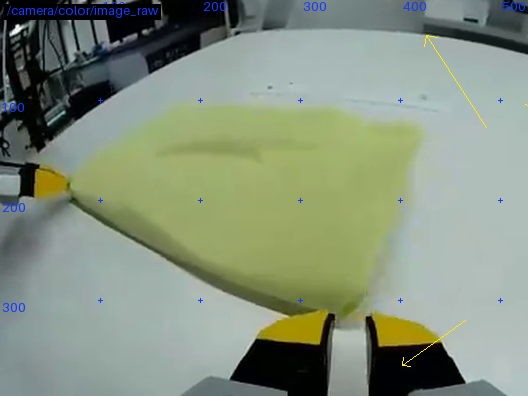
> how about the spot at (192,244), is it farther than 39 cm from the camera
no
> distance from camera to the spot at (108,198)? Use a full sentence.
The spot at (108,198) has a depth from the camera of 24.6 cm.
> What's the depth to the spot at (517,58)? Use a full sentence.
In this image, the depth of the spot at (517,58) is roughly 47.3 cm.
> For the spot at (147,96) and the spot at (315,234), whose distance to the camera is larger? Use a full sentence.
Checking the spot at (147,96) against the spot at (315,234), the farther from the camera turns out to be the spot at (147,96).
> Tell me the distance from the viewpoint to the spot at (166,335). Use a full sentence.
The distance between the lens and the spot at (166,335) is 15.1 cm.
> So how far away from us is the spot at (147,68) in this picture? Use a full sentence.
Looking through the camera, the spot at (147,68) is about 187.8 cm away.
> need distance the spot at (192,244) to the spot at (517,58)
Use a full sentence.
Measured in 3D, the distance from the spot at (192,244) to the spot at (517,58) is 87.6 cm.
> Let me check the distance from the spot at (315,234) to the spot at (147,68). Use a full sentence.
Measured in 3D, the distance from the spot at (315,234) to the spot at (147,68) is 218.0 cm.
